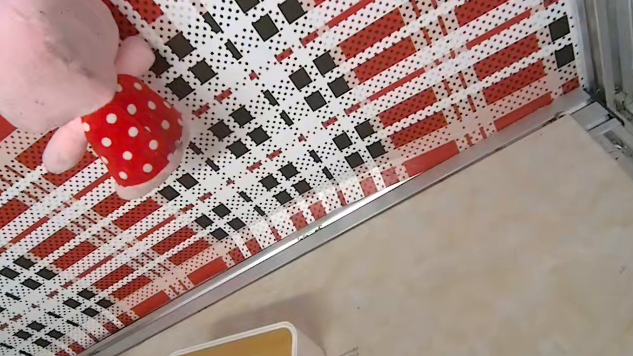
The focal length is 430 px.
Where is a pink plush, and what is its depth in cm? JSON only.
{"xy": [55, 68], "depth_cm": 31.7}
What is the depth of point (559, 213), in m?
0.409
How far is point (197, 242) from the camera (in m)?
0.627
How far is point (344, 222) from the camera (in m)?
0.571
